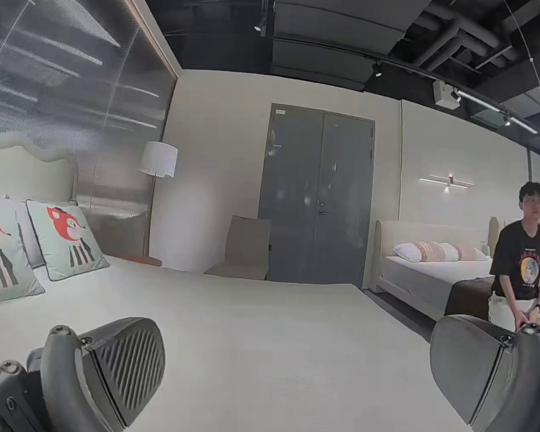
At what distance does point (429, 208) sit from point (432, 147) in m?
0.932

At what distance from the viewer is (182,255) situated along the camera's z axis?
291.9 centimetres

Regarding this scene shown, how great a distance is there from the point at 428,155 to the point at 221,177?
2958 mm

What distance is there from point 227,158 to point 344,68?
185.8 cm

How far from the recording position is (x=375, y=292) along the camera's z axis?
2.831 metres

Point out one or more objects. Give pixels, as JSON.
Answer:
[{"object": "person", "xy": [523, 262]}]

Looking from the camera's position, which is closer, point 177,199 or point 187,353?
point 187,353

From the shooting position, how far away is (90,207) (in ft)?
5.509

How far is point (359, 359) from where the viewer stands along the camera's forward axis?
0.584 m

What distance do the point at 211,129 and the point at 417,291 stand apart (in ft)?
9.746

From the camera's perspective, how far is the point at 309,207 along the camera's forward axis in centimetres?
298.5

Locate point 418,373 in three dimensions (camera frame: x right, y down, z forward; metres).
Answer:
(0.377, 0.431, 0.476)

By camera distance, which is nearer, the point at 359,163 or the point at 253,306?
the point at 253,306

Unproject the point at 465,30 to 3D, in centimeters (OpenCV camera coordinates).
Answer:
(247.1, -242.5, 179.6)

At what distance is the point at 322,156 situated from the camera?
2.976 meters

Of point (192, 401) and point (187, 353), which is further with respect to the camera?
point (187, 353)

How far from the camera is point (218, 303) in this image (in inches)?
38.13

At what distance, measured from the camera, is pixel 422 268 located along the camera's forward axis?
2043mm
